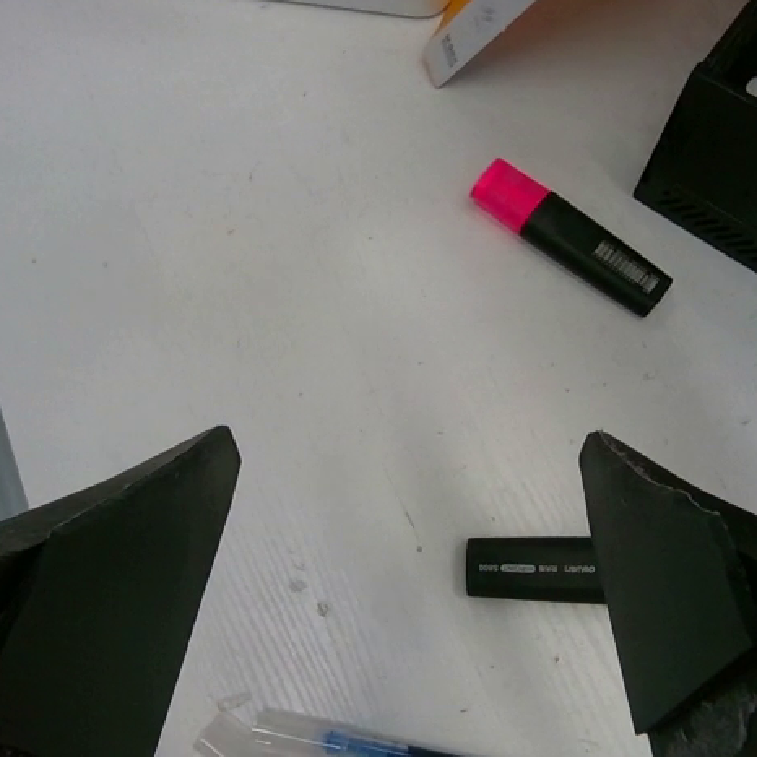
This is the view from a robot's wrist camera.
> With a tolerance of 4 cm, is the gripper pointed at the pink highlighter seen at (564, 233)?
no
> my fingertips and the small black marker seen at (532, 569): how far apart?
around 5.4 in
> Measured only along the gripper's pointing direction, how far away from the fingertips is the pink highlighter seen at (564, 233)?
around 6.4 in
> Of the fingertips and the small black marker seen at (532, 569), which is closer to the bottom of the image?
the small black marker seen at (532, 569)
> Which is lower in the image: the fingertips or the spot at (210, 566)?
the spot at (210, 566)
